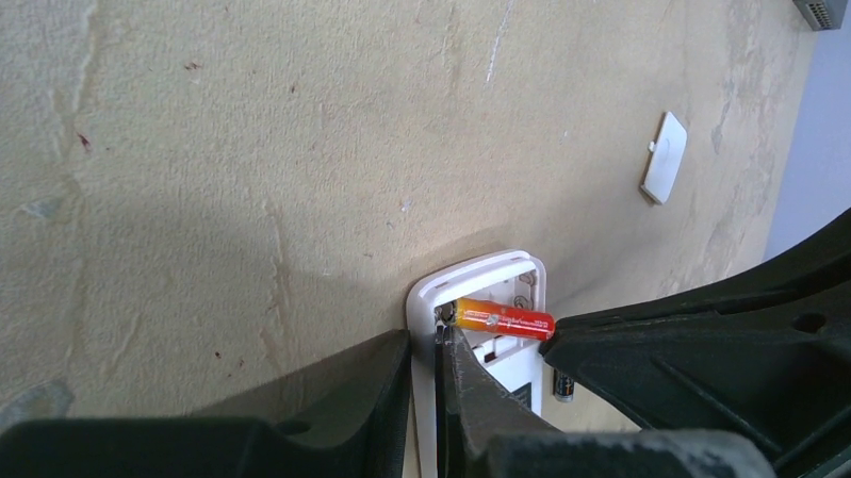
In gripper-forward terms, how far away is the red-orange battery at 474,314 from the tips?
0.6 cm
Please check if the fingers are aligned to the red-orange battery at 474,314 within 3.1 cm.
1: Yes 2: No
1: Yes
